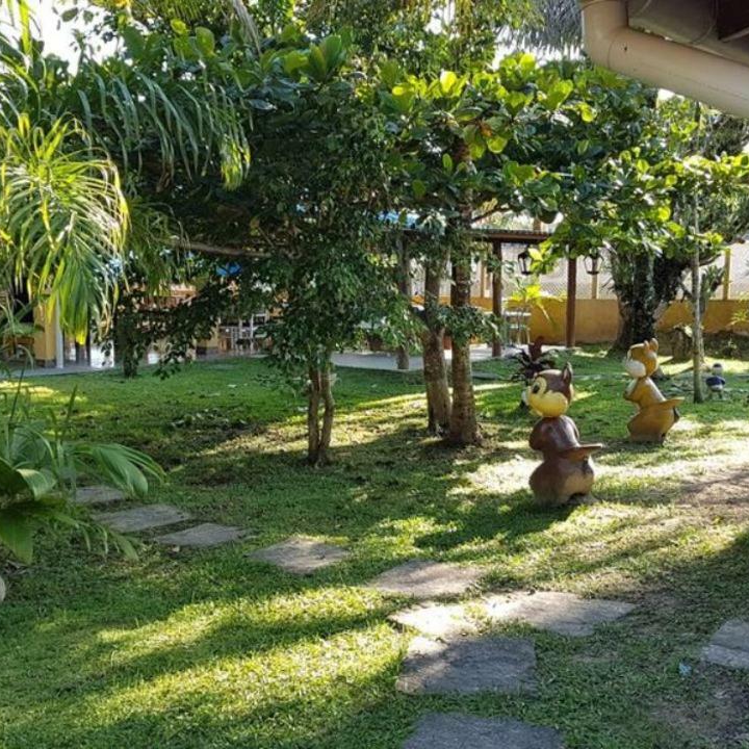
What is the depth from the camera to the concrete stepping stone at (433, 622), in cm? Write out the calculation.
Edges: (390, 620), (477, 623)
Real size parallel to the image plane ≈ 37.1 cm
Apparent size = sqrt((477 - 390)^2 + (623 - 620)^2) = 87 px
Focal length ≈ 840 px
Distance = focal length * real size / apparent size = 840 * 37.1 / 87 = 358.2 cm
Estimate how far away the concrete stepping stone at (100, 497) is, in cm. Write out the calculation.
Edges: (74, 495), (126, 495)
Real size parallel to the image plane ≈ 35.8 cm
Apparent size = 126 - 74 = 52 px
Distance = focal length * real size / apparent size = 840 * 35.8 / 52 = 578.3 cm
